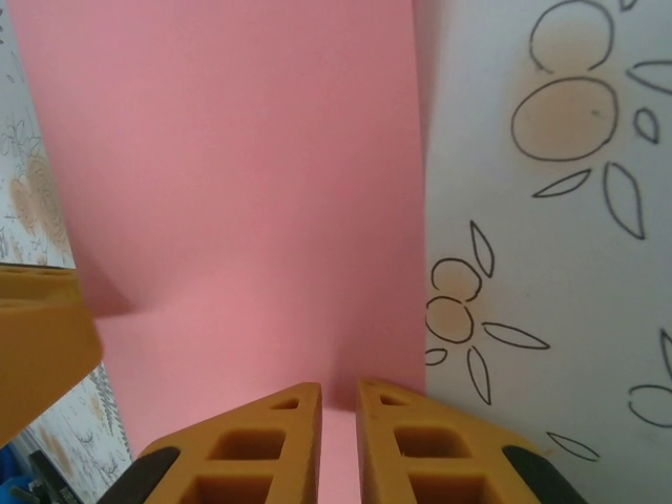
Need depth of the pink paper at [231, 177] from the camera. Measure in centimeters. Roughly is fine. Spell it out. Nine centimetres.
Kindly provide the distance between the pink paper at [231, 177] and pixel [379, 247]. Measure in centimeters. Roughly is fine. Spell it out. Four centimetres.
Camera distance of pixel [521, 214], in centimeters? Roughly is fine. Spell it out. Six centimetres.
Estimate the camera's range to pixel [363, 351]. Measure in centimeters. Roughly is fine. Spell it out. Nine centimetres.
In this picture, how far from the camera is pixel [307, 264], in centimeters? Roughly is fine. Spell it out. Nine centimetres.
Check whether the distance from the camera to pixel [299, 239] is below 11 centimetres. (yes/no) Yes.
